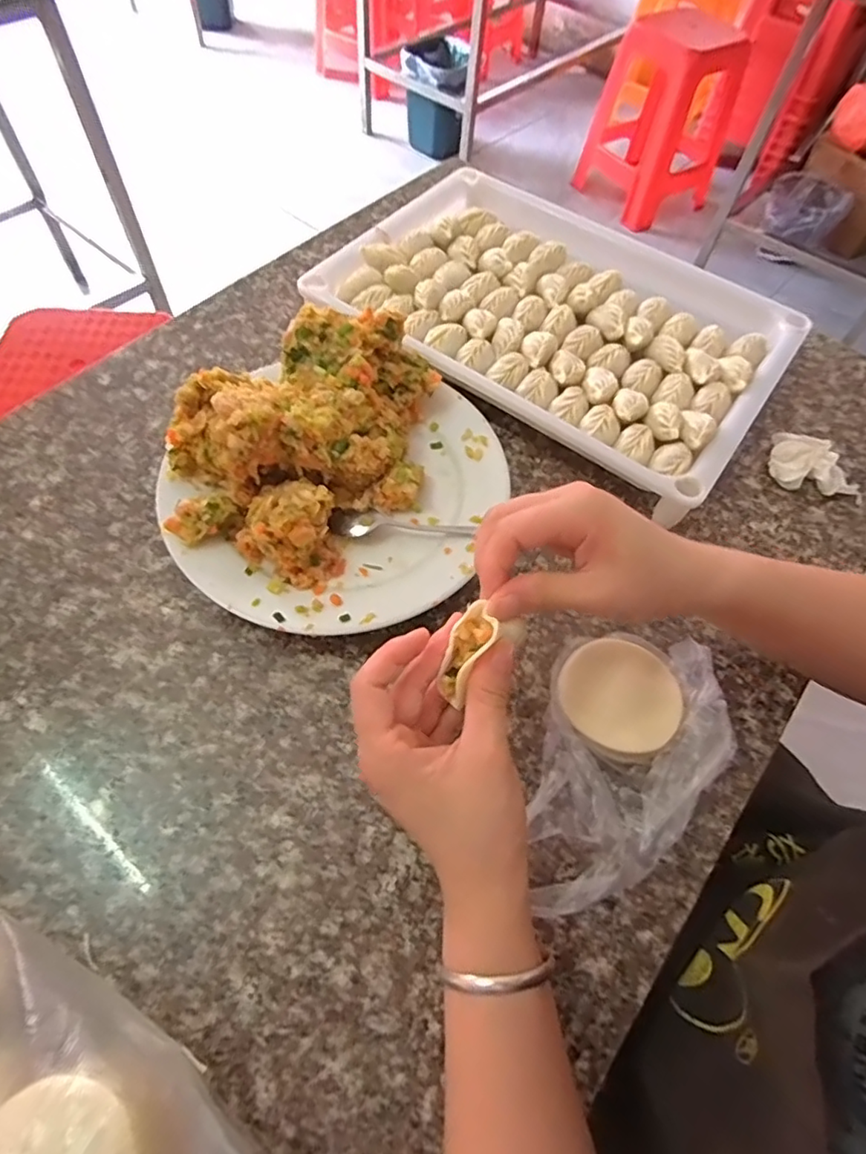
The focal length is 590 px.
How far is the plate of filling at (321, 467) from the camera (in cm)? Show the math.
Opposite edges: (157, 474), (509, 474)
True span ≈ 24.8 cm
Span in the image = 509 - 157 = 352 px
Depth = focal length × true span / span in the image = 590 × 24.8 / 352 = 41.6 cm
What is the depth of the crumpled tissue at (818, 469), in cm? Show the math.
Opposite edges: (767, 469), (857, 484)
True span ≈ 7.3 cm
Span in the image = √((857 - 767)² + (484 - 469)²) = 91 px
Depth = focal length × true span / span in the image = 590 × 7.3 / 91 = 47.3 cm
